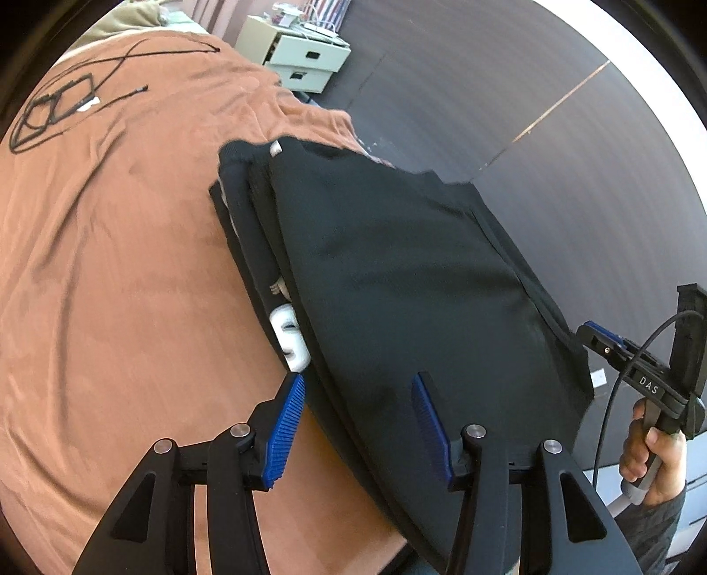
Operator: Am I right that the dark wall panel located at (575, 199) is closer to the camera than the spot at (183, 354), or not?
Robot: no
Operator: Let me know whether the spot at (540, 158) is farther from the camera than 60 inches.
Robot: no
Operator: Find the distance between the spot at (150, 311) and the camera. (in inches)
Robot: 5.8 inches
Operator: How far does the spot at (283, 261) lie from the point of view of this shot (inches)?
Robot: 5.2 inches
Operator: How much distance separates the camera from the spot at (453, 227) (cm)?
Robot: 20.8 centimetres
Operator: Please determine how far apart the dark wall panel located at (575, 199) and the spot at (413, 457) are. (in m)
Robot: 1.004 metres
